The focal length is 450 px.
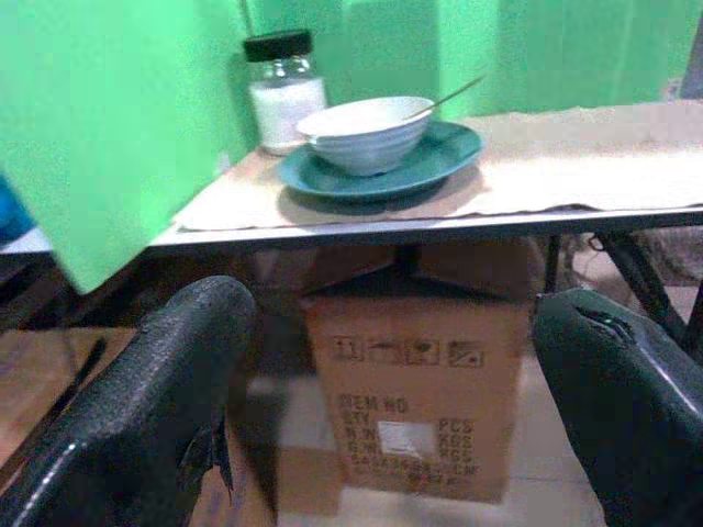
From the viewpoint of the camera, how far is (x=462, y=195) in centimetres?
44.3

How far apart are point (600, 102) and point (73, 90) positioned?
67.0 cm

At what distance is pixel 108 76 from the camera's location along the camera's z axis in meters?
0.42

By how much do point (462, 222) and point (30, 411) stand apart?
0.55 meters

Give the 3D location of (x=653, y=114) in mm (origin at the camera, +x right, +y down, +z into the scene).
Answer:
(387, -193, 576)

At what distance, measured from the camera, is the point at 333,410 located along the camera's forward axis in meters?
0.80

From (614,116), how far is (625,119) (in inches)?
0.52

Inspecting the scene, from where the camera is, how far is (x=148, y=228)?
0.46 metres

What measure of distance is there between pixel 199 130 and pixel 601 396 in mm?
554

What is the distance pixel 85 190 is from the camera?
0.39 meters

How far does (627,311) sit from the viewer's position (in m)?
0.08

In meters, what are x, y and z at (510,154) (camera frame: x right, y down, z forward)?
(0.180, -0.126, 0.518)

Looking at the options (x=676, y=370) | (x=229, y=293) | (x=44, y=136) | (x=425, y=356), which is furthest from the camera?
(x=425, y=356)

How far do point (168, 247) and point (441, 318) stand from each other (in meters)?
0.38

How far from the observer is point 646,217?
38.6 cm

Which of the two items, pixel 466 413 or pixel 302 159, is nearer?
pixel 302 159

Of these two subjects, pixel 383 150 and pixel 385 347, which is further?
pixel 385 347

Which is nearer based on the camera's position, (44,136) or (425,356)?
(44,136)

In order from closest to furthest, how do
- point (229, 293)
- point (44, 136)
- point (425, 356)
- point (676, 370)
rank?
point (676, 370) < point (229, 293) < point (44, 136) < point (425, 356)

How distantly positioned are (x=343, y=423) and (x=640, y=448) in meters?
0.81

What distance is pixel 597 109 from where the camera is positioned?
2.023 feet

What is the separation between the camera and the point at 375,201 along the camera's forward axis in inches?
17.69

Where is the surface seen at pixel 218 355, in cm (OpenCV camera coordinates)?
(-2.5, 1.7, 8.1)
